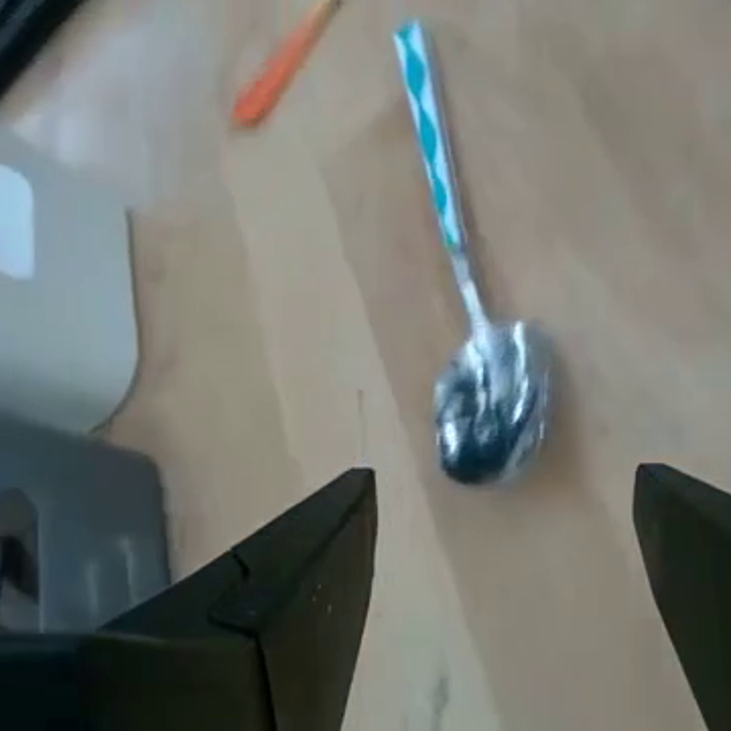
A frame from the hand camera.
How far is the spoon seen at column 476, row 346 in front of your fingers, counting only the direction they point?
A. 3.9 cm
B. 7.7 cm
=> B
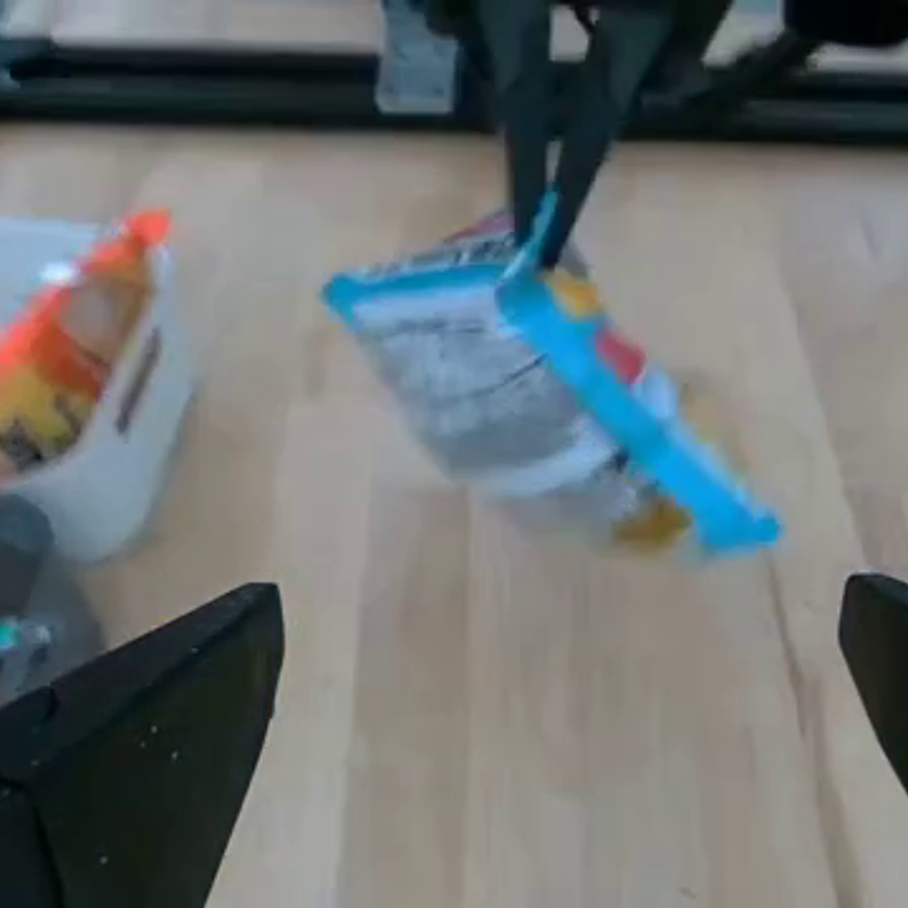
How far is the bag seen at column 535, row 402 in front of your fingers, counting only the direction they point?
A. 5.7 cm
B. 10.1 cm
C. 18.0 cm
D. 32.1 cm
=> B
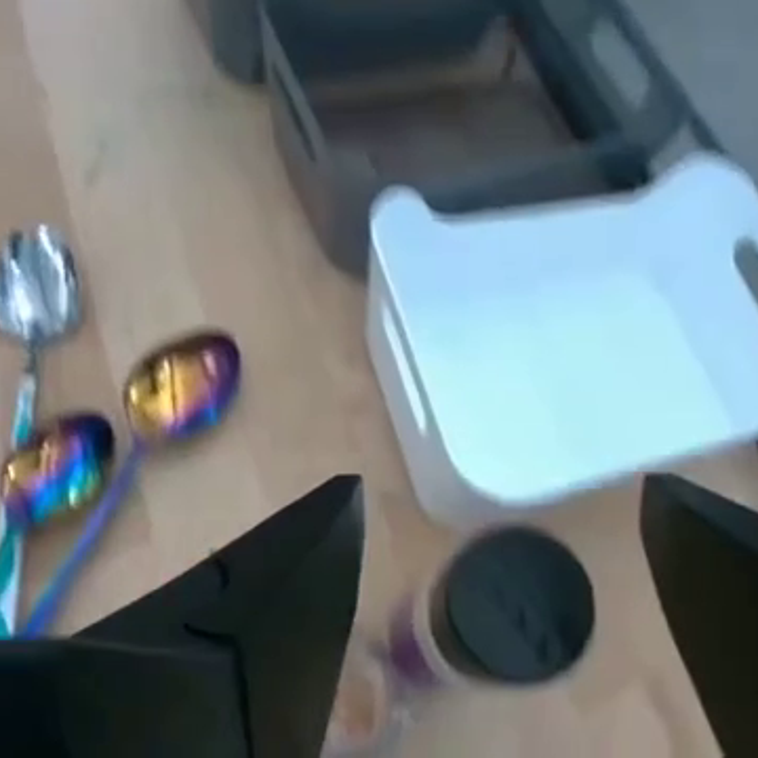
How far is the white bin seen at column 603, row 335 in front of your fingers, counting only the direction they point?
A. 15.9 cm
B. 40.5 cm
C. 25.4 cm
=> C
